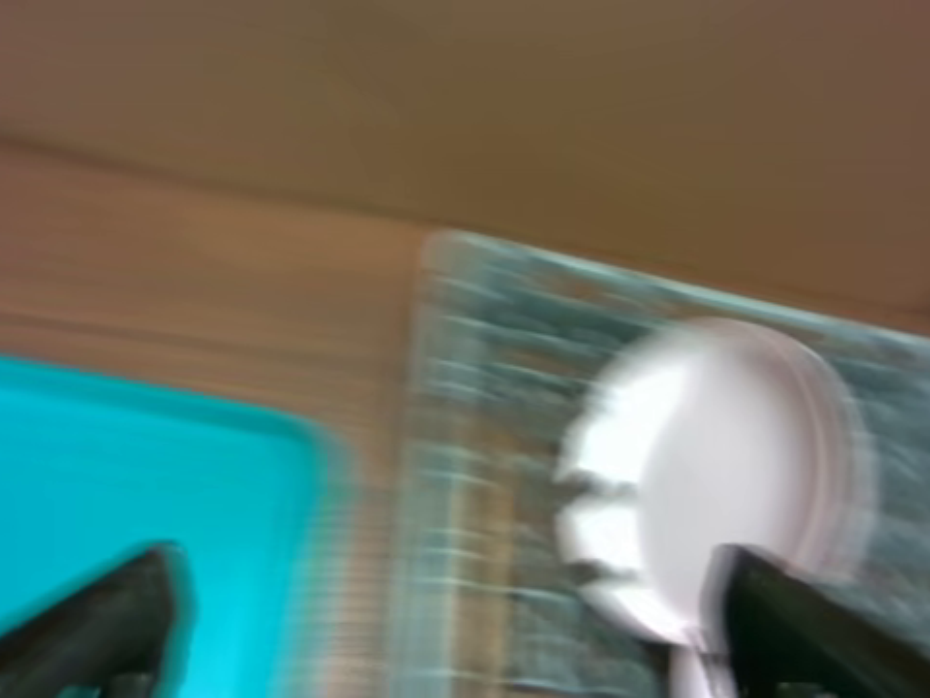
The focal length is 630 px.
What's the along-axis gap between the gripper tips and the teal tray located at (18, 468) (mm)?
231 millimeters
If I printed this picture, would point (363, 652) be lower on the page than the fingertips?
yes
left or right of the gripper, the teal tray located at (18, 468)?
left
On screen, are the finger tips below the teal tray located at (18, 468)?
yes
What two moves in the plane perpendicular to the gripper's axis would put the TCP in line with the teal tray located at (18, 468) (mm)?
left by 254 millimeters / down by 146 millimeters
